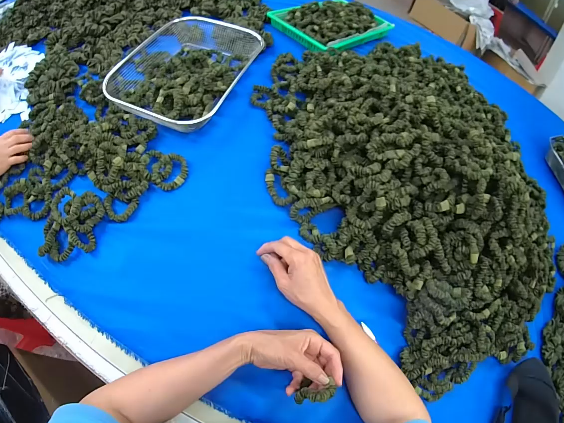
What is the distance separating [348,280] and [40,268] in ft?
1.71

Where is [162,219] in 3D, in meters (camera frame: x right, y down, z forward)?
(-0.197, 0.014, 0.482)

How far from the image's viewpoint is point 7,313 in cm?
63.5

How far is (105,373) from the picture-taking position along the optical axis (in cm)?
35.0

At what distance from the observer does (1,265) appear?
373mm

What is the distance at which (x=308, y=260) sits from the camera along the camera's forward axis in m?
0.42

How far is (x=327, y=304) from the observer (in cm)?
40.6

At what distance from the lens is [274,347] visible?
35.4cm

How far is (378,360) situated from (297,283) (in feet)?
0.53

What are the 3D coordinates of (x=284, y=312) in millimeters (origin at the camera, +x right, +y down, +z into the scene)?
(6, 154, 449)

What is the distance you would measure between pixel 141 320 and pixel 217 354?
135mm

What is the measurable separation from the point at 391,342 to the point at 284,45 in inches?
31.10

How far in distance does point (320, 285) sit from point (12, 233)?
0.55 meters

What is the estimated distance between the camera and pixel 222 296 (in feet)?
1.46

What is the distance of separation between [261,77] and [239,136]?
0.21m

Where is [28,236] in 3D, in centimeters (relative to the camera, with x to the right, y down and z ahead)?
(-45.1, 5.5, 41.1)

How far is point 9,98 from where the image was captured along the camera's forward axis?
552 mm

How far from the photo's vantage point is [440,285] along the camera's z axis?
43.0 cm
